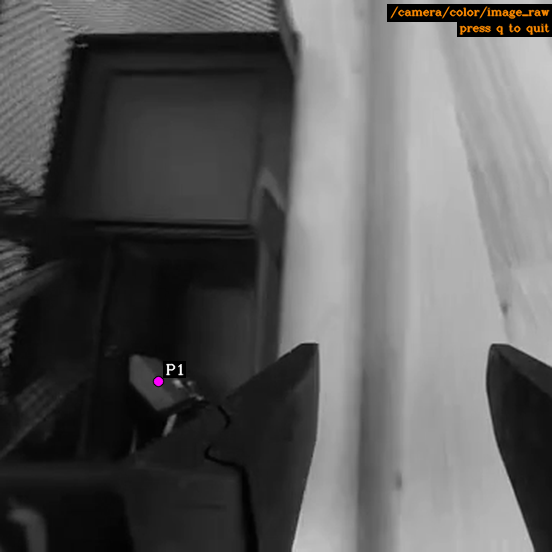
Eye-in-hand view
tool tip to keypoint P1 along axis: 5.4 centimeters
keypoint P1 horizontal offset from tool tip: 7.5 centimeters to the left
